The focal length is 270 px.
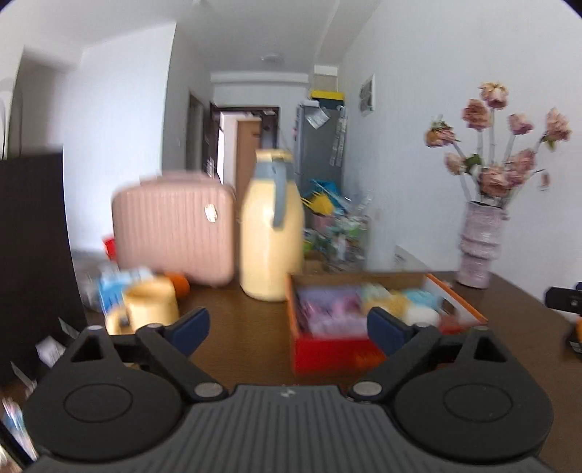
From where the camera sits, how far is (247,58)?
3.352 m

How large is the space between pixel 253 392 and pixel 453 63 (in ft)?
4.798

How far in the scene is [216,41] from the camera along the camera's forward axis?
271.4 cm

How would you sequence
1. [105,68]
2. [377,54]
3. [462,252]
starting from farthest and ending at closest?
[105,68] > [377,54] > [462,252]

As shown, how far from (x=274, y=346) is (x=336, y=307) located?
12.4 cm

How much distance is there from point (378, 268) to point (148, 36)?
133.00 inches

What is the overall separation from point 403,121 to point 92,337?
187.2 centimetres

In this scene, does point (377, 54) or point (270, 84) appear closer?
point (377, 54)

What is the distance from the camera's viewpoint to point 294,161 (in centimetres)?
320.6

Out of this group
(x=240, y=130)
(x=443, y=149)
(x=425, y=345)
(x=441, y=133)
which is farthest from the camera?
(x=240, y=130)

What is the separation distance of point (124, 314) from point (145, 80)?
9.636 ft

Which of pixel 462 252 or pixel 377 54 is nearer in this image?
pixel 462 252

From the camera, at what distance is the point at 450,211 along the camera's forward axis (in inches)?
43.77

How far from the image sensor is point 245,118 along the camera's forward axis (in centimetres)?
471.8

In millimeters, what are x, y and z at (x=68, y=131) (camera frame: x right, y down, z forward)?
(-2686, -1357, 2276)

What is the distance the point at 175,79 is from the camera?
8.269 feet

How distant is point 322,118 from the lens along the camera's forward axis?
2.938 metres

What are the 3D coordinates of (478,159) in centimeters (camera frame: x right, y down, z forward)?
(45.4, -20.0, 51.7)

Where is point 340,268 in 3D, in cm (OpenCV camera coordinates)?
(43.7, 22.0, 231.8)

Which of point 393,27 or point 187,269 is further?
point 393,27

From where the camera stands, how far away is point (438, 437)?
0.037m

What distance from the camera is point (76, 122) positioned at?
226.1cm

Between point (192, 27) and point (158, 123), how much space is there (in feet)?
4.188
